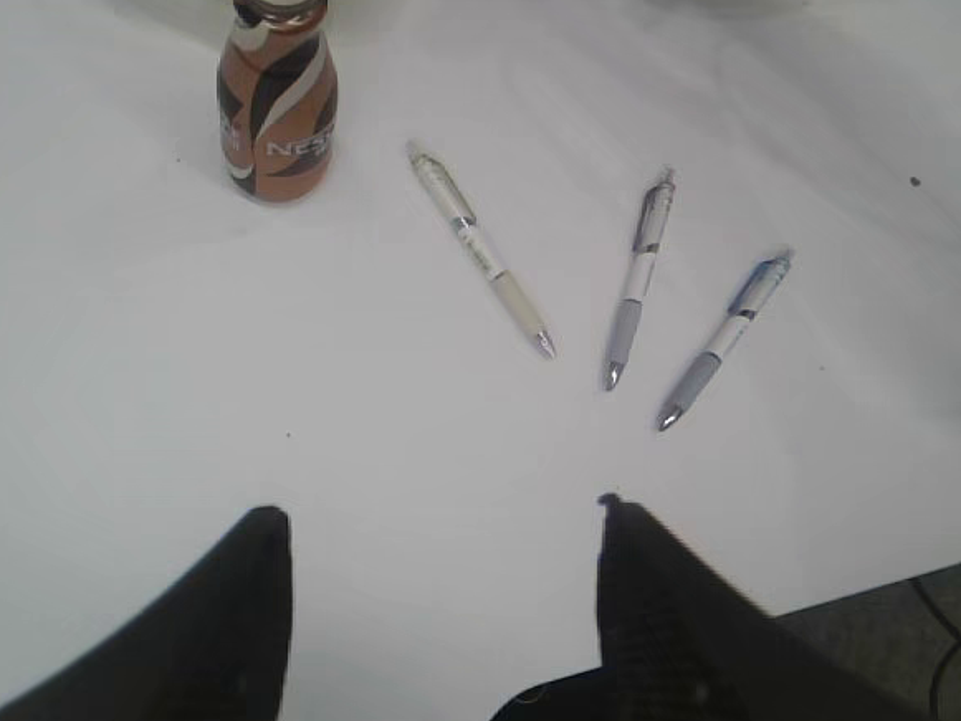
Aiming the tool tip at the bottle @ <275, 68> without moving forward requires 7 cm left and 6 cm up.
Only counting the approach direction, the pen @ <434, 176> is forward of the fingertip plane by 37 cm.
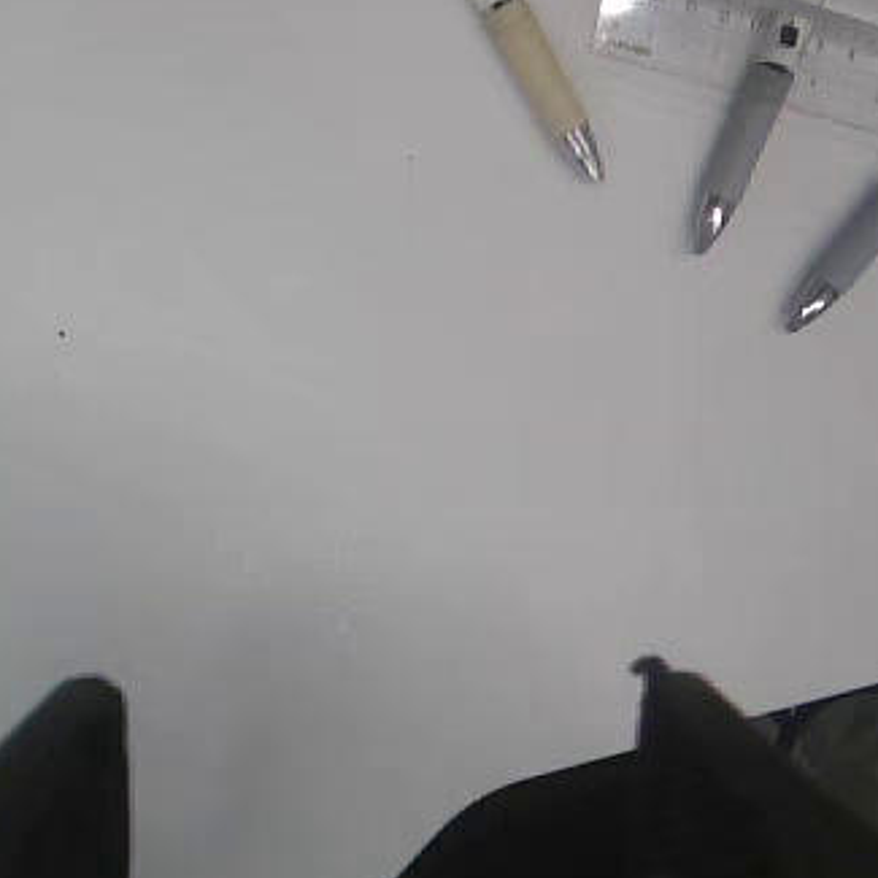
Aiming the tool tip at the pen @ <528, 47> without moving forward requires 4 cm right and 4 cm up.
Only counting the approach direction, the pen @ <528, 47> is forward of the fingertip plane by 27 cm.
